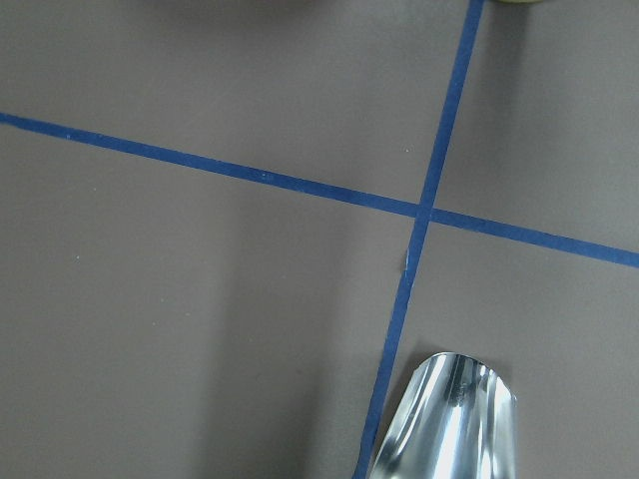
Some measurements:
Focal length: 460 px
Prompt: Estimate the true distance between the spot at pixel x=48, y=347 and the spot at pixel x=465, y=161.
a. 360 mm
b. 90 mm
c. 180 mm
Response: a

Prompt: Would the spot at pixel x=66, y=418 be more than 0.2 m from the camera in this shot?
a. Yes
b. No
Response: a

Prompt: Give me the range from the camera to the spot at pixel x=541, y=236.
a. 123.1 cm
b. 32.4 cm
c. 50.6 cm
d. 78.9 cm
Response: b

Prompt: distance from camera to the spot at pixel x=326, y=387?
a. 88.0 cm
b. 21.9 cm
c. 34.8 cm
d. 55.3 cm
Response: c

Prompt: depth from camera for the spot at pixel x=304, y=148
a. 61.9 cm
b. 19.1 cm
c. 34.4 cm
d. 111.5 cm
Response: c

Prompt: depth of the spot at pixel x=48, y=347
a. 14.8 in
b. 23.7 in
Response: a

